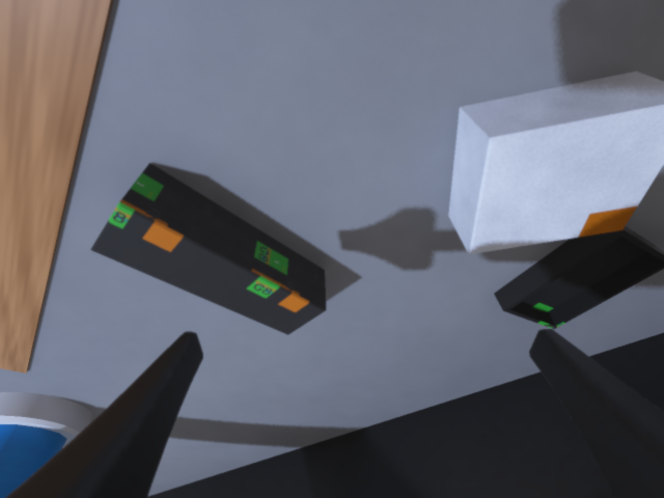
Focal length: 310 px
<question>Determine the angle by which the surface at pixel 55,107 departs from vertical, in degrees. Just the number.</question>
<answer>90</answer>
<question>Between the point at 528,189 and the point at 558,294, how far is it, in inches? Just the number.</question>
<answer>5</answer>
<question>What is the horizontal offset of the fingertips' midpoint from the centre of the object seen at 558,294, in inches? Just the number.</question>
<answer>6</answer>
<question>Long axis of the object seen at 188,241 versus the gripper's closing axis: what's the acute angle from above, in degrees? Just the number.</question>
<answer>45</answer>
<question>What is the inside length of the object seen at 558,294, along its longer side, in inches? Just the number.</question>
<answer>3</answer>
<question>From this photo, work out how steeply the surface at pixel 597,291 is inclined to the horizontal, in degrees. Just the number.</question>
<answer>89</answer>
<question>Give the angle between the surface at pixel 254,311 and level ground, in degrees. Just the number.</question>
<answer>0</answer>
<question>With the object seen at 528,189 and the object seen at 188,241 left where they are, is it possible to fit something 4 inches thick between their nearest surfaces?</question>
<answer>no</answer>
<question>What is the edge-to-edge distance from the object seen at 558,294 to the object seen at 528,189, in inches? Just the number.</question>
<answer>1</answer>
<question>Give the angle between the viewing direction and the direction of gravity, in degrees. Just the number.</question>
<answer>44</answer>
